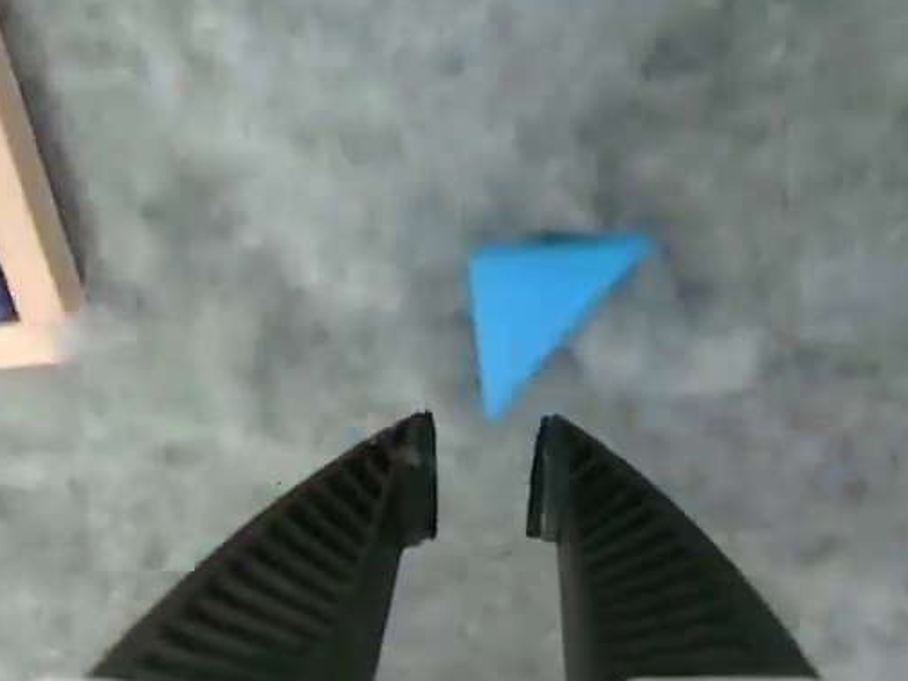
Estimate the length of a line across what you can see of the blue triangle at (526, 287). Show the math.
True size ~ 2.4 cm
Edge pixels: (482, 245), (571, 329)
Size in pixels = sqrt((571 - 482)**2 + (329 - 245)**2) = 122 px
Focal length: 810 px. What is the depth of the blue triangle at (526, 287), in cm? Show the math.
Distance from the camera = focal length * true size / size in pixels = 810 * 2.4 / 122 = 15.9 cm
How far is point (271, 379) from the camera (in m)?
0.18
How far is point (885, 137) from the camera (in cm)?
15.6
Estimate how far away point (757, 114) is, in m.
0.15
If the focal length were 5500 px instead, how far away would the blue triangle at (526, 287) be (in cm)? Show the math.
Distance from the camera = focal length * true size / size in pixels = 5500 * 2.4 / 122 = 108.2 cm
